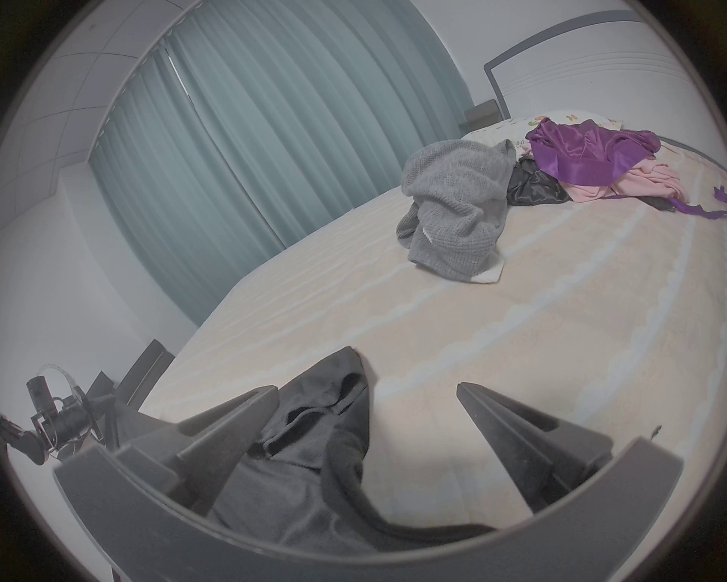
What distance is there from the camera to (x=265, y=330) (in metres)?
0.329

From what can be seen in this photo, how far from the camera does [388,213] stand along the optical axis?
1.762 ft

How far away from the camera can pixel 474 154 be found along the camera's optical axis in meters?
0.212

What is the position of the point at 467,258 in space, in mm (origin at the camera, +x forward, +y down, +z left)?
(159, -29, -92)

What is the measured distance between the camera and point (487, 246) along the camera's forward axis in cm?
14.9

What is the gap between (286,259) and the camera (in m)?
0.802

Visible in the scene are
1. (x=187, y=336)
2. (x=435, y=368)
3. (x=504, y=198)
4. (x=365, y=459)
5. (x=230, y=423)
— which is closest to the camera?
(x=230, y=423)

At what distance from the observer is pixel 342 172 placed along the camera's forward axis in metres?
1.156

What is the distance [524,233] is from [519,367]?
173mm

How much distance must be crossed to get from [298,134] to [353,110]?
1.236ft

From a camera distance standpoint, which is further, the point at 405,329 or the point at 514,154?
the point at 514,154

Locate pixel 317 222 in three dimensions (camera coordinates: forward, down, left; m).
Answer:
(1.329, -0.487, 0.323)

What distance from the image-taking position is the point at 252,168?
1097 mm

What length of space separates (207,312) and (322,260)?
206.4 centimetres

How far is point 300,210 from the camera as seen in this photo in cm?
127.9

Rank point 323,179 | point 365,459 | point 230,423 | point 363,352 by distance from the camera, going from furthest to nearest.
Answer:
point 323,179
point 363,352
point 365,459
point 230,423

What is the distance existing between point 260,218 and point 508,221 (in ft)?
4.920

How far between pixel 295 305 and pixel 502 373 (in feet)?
1.068

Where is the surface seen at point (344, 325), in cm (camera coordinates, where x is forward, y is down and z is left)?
(22.5, 3.9, 2.1)

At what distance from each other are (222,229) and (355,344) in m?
1.664

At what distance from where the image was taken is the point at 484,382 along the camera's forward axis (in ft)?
0.340

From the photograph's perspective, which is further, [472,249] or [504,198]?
[504,198]

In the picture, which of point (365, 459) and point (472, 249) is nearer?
point (365, 459)
